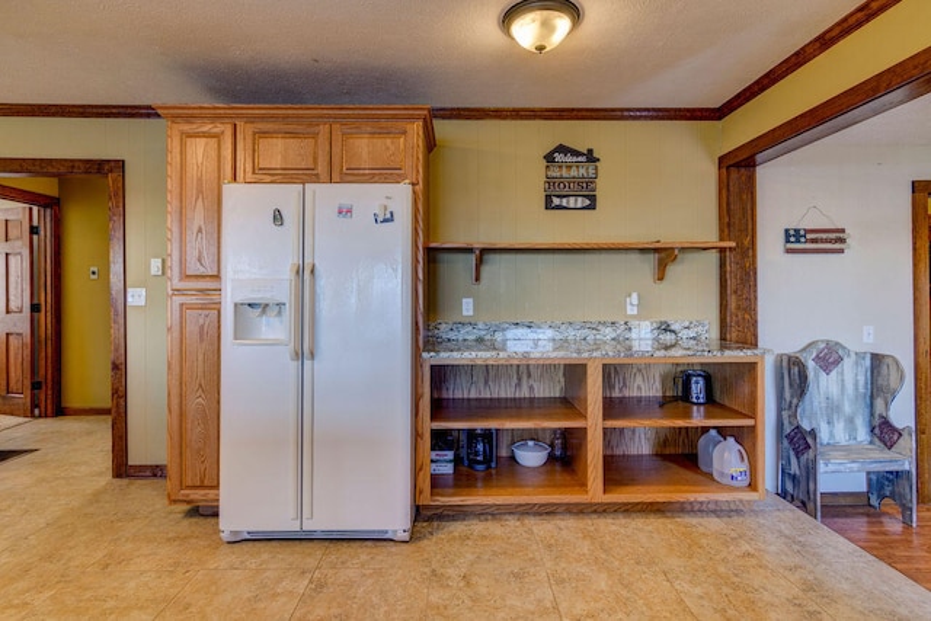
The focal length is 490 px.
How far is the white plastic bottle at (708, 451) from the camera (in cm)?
276.8
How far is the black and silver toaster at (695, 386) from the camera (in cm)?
283.6
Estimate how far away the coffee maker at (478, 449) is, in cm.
280.1
